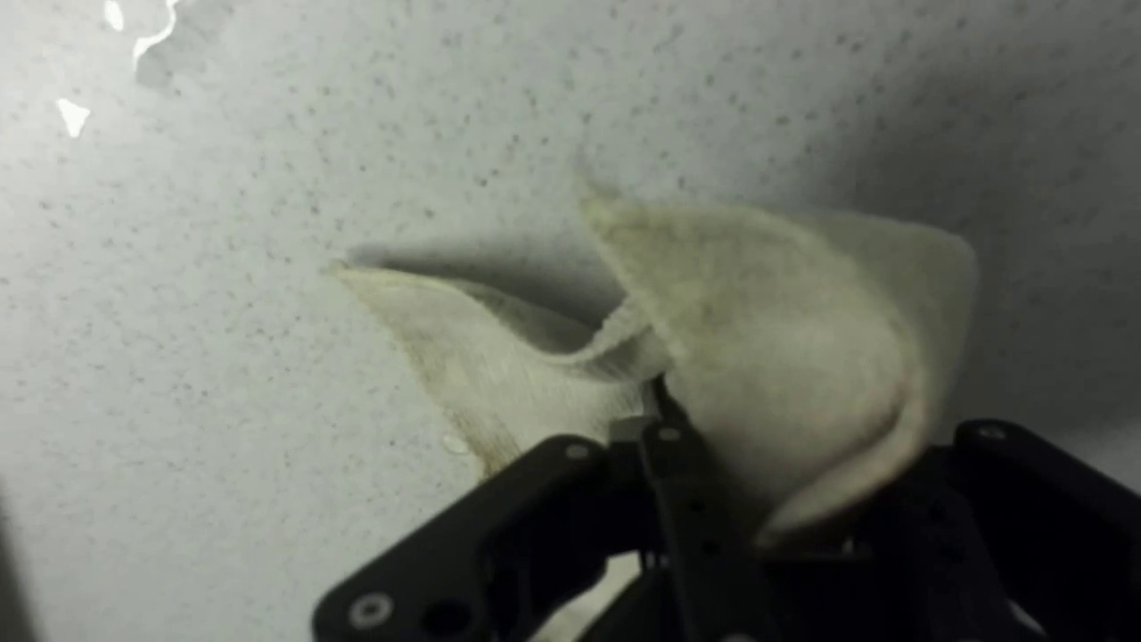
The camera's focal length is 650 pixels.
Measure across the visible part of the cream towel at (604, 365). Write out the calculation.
True span: about 13.0 cm
Edges: (404, 351), (948, 389)
Span in pixels = sqrt((948 - 404)^2 + (389 - 351)^2) = 545 px
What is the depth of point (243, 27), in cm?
13.8
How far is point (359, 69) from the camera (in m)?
0.140
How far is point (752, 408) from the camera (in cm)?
13.3
